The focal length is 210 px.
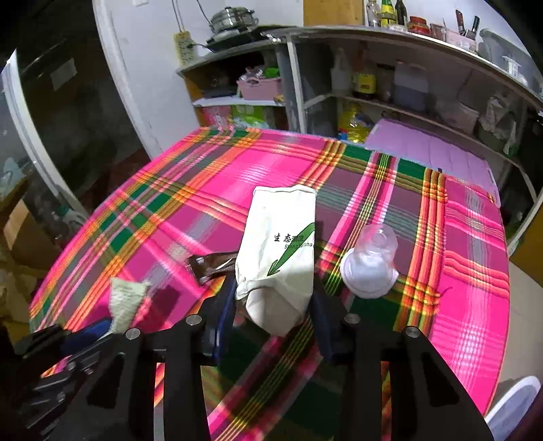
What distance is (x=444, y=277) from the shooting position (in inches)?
4.92

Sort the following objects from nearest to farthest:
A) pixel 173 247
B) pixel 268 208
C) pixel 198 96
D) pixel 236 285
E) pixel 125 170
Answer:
pixel 236 285 → pixel 268 208 → pixel 173 247 → pixel 198 96 → pixel 125 170

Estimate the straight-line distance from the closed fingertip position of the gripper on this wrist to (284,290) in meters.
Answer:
0.027

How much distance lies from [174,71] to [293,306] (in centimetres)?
130.7

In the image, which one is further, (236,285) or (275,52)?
(275,52)

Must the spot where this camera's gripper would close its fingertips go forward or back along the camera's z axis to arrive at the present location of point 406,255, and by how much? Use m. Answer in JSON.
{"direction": "forward", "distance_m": 0.019}

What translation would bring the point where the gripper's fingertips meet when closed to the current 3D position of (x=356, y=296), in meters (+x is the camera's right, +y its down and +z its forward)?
(0.062, 0.014, 0.009)

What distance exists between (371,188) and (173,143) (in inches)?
48.11

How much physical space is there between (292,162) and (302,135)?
78mm

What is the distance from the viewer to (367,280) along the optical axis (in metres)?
0.139

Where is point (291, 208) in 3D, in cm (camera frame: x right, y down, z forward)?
(1.3, -1.2, 13.0)

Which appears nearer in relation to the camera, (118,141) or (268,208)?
(268,208)

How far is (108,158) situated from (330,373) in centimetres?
310.5

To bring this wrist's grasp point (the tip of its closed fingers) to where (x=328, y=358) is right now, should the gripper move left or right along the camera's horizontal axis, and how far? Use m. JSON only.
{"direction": "right", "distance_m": 0.021}

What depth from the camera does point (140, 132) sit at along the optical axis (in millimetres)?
968

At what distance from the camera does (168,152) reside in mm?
376

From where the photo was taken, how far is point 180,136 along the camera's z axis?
1103 mm

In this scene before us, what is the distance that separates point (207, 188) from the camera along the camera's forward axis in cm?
25.6

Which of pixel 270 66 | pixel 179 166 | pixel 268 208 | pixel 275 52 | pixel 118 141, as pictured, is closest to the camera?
pixel 268 208

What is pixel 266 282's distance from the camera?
4.16 inches

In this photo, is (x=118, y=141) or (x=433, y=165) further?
(x=118, y=141)

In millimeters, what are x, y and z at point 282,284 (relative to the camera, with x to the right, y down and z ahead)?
(7, 29, 104)

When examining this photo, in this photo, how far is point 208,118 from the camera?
112.6 centimetres

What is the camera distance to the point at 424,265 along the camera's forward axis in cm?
13.8

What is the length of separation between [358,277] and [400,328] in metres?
0.052

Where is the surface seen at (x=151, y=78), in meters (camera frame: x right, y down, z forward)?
(-0.646, -0.816, 0.783)

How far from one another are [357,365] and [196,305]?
5.42 inches
